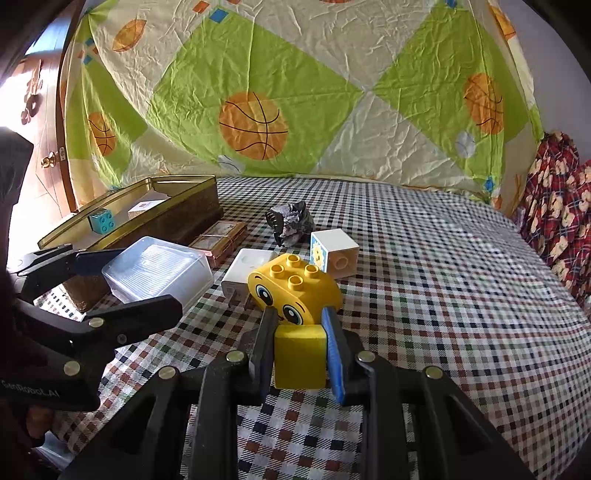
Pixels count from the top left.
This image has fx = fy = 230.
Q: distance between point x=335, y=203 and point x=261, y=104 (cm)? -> 26.8 cm.
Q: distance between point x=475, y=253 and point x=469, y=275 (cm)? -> 6.5 cm.
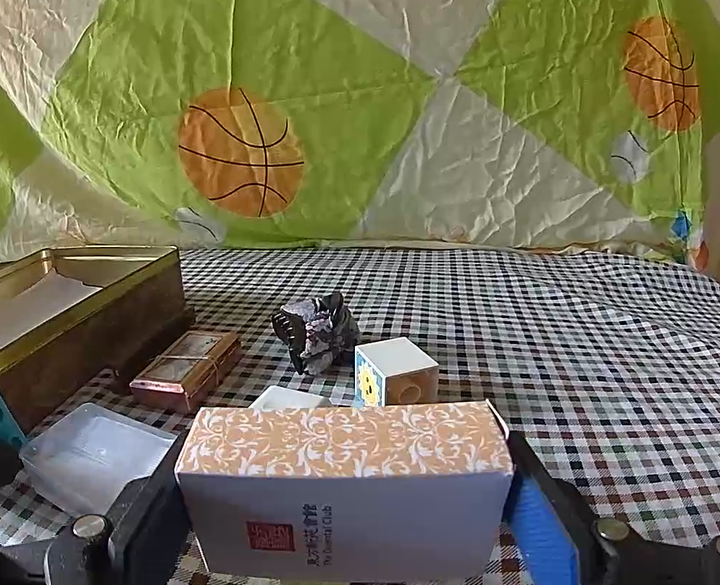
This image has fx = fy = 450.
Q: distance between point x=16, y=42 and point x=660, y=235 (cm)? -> 94.1 cm.
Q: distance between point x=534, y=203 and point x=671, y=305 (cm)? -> 20.5 cm.
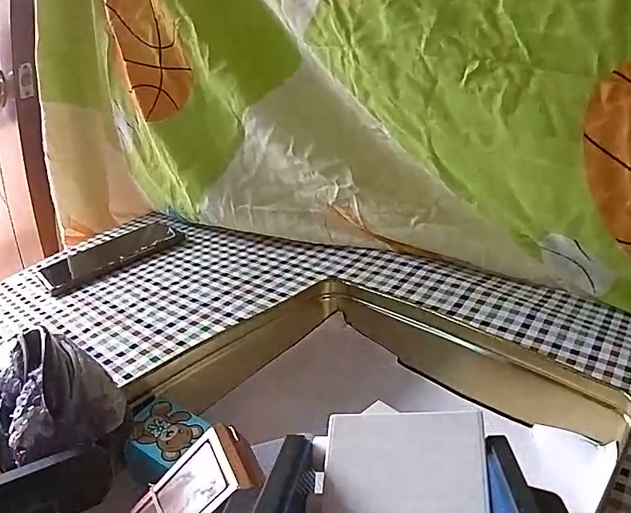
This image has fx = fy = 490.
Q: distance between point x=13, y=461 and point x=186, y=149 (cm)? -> 42.5 cm.
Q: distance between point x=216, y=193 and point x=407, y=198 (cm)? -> 20.1 cm.
